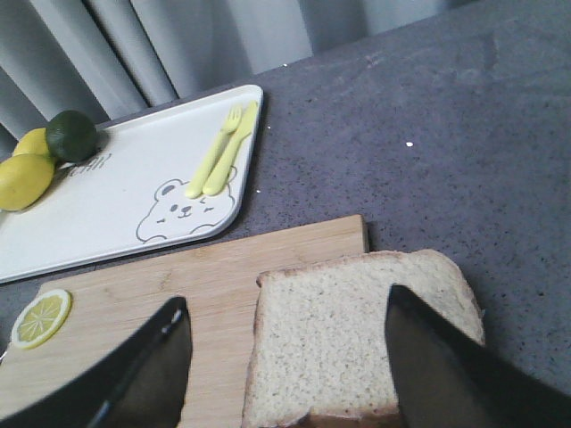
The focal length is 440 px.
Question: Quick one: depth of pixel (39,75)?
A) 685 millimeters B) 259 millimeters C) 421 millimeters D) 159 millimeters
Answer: A

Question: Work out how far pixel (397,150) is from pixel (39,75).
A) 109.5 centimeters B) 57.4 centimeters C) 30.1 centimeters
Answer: B

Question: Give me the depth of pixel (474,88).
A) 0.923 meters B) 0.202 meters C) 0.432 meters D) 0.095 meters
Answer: C

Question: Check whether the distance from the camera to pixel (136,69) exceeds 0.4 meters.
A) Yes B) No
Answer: A

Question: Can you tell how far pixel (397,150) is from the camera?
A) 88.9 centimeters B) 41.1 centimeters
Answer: B

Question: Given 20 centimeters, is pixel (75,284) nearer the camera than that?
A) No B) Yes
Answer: A

